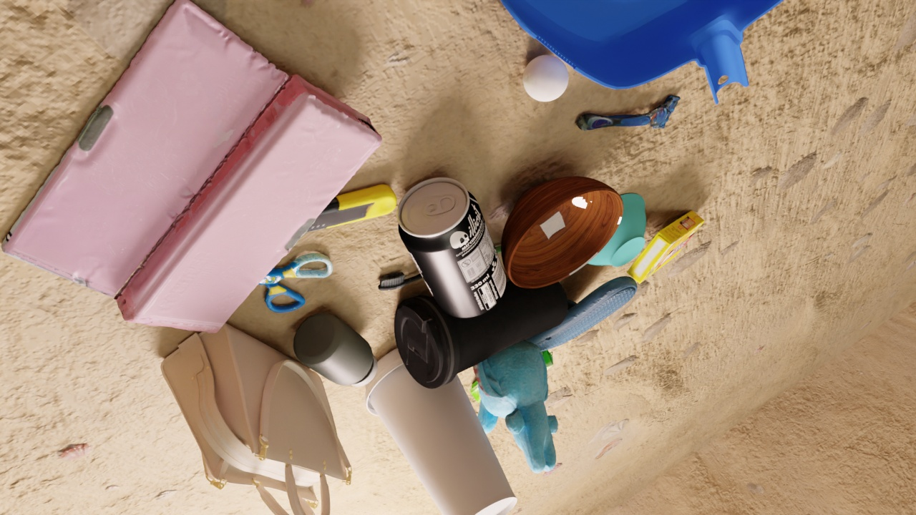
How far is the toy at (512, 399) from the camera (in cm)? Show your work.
Opposite edges: (514, 344), (537, 473)
Real size across the view ≈ 17.3 cm
Apparent size = sqrt((537 - 514)^2 + (473 - 344)^2) = 131 px
Focal length ≈ 660 px
Distance from the camera = focal length * real size / apparent size = 660 * 17.3 / 131 = 87.2 cm
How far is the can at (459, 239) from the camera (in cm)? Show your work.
Opposite edges: (419, 182), (489, 310)
Real size across the view ≈ 14.6 cm
Apparent size = sqrt((489 - 419)^2 + (310 - 182)^2) = 146 px
Distance from the camera = focal length * real size / apparent size = 660 * 14.6 / 146 = 66.0 cm
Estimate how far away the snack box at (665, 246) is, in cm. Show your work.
Opposite edges: (696, 213), (633, 279)
Real size across the view ≈ 12.8 cm
Apparent size = sqrt((696 - 633)^2 + (279 - 213)^2) = 91 px
Distance from the camera = focal length * real size / apparent size = 660 * 12.8 / 91 = 92.8 cm
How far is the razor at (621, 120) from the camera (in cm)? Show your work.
Opposite edges: (575, 123), (678, 102)
Real size across the view ≈ 11.3 cm
Apparent size = sqrt((678 - 575)^2 + (123 - 102)^2) = 105 px
Distance from the camera = focal length * real size / apparent size = 660 * 11.3 / 105 = 71.0 cm
